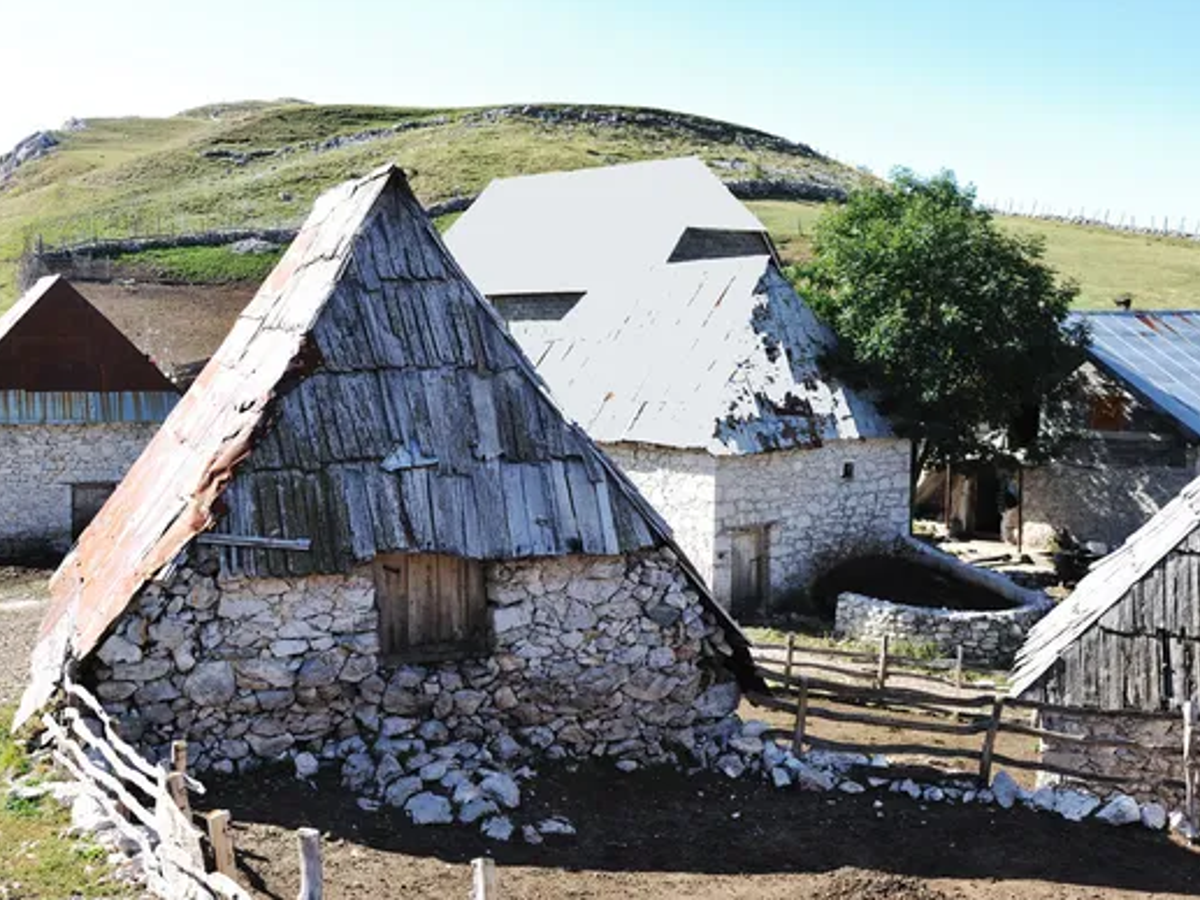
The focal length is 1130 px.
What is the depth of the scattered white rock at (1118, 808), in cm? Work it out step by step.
Endpoints: (1095, 815), (1140, 814)
Real size ≈ 41.6 cm
Size in the image = √((1140 - 1095)² + (815 - 814)²) = 45 px
Distance = focal length × real size / size in the image = 1130 × 41.6 / 45 = 1044.6 cm
